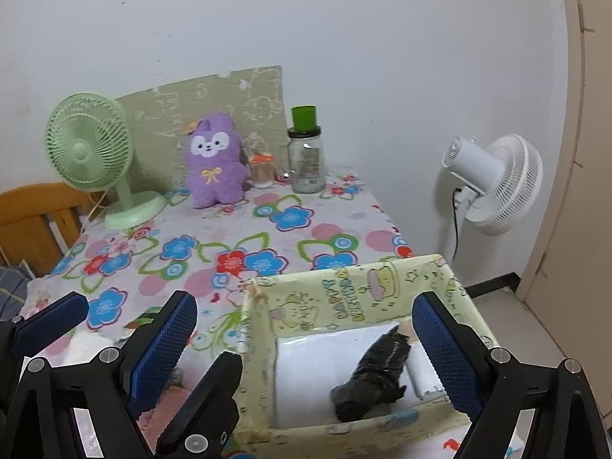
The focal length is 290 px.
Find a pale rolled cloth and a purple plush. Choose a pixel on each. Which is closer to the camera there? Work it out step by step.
Pale rolled cloth: pixel (424, 377), depth ≈ 22.4 cm
Purple plush: pixel (215, 166), depth ≈ 60.7 cm
Depths: 22.4 < 60.7
Closer to the camera: pale rolled cloth
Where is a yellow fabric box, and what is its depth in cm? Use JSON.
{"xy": [353, 297], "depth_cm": 27.9}
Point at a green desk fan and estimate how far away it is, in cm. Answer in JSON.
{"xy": [95, 156], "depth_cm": 45.4}
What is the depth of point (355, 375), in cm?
23.8
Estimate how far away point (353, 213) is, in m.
0.55
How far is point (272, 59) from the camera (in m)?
0.62
